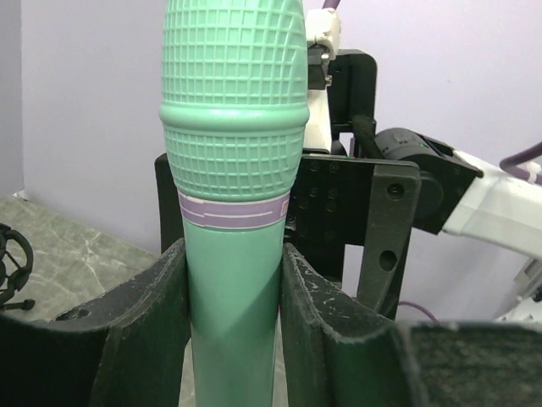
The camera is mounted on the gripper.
1. Which one is farther, camera-wise: point column 400, row 101 or point column 217, row 113?
Point column 400, row 101
2. Let me know the depth of point column 223, row 254.
0.111 metres
3. Give the 3D distance separating point column 400, row 101 and point column 34, row 181.
0.752 metres
4. Along the viewing direction, how far away is point column 34, row 181?
0.771 metres
5. I want to know how far point column 217, row 113 is from point column 216, row 281.
0.052 metres
6. Report the depth value at point column 444, row 103.
0.570 metres
7. In this picture, how far from the camera is point column 216, row 281?
0.115 metres
